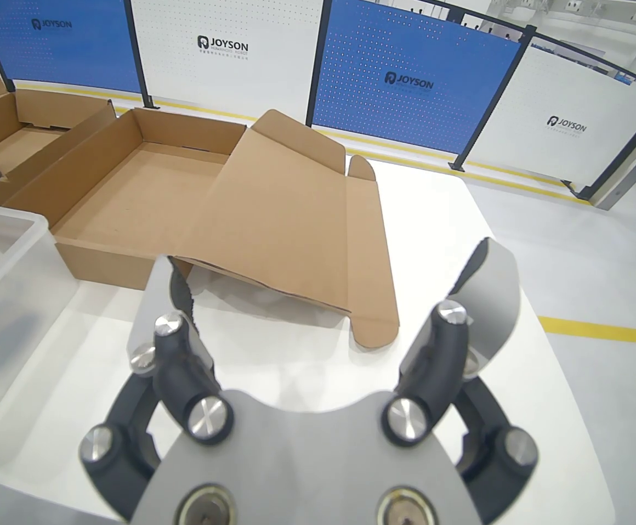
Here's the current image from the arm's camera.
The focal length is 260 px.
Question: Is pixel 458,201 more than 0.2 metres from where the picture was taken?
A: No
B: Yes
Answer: B

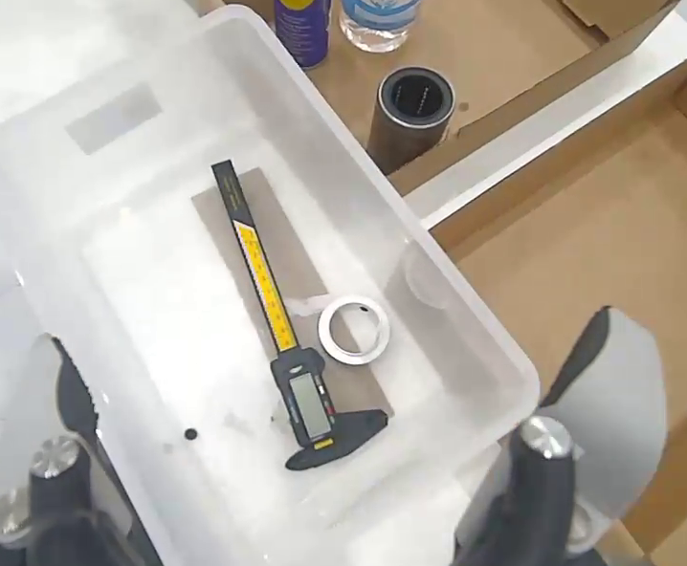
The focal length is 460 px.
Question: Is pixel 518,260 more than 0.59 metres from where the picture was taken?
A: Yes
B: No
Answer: B

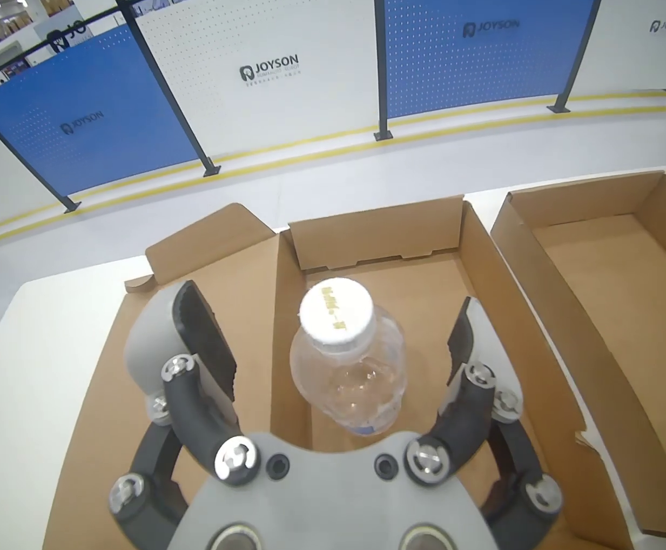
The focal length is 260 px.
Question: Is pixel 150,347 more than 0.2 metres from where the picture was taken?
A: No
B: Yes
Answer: A

